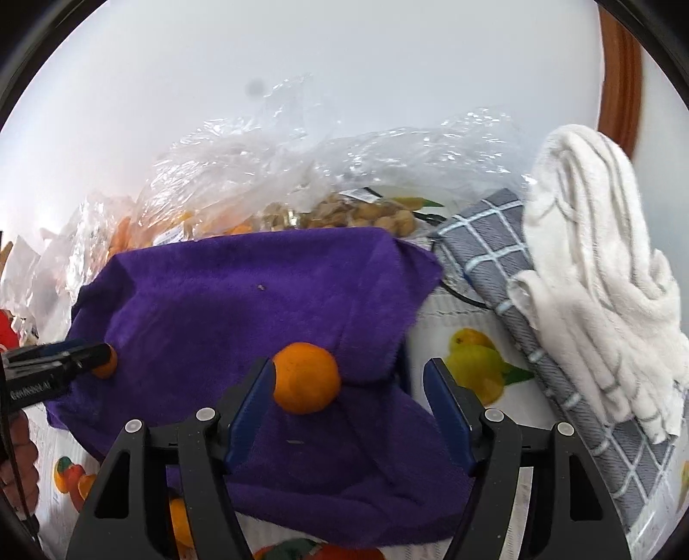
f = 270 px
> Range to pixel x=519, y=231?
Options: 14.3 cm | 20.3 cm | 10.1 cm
20.3 cm
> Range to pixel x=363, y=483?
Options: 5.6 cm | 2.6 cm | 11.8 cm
11.8 cm
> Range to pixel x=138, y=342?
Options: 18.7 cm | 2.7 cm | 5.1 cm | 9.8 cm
18.7 cm
